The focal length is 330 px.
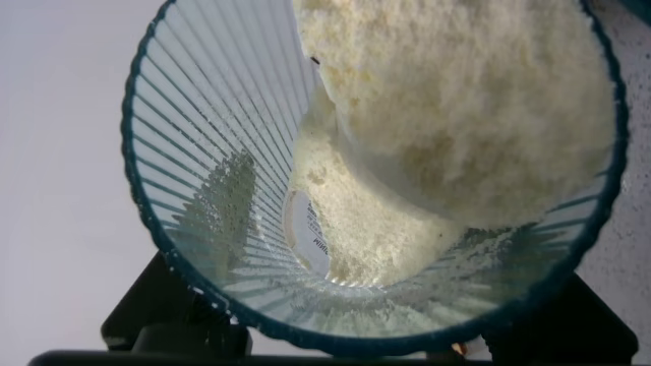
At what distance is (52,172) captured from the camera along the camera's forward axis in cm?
41.0

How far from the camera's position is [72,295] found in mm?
468

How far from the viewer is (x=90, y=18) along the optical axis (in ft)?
1.142

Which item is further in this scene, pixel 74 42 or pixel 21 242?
pixel 21 242

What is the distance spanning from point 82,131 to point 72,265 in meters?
0.197

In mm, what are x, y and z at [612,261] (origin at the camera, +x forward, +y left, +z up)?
(268, -242, -66)

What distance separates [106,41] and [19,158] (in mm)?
197

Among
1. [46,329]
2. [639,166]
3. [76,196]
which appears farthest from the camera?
[46,329]

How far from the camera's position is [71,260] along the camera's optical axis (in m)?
0.449

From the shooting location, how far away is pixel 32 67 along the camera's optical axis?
374 mm

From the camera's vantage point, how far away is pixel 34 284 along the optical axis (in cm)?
46.4

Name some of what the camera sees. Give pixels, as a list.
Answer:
- cup (203,132)

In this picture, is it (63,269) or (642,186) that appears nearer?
(642,186)

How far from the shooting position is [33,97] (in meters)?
0.383

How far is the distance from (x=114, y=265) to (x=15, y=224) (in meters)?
0.139

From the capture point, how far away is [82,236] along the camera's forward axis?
0.436 meters

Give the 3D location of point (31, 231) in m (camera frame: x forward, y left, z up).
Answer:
(0.438, 0.388, -0.067)

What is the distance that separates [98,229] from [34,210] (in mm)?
87
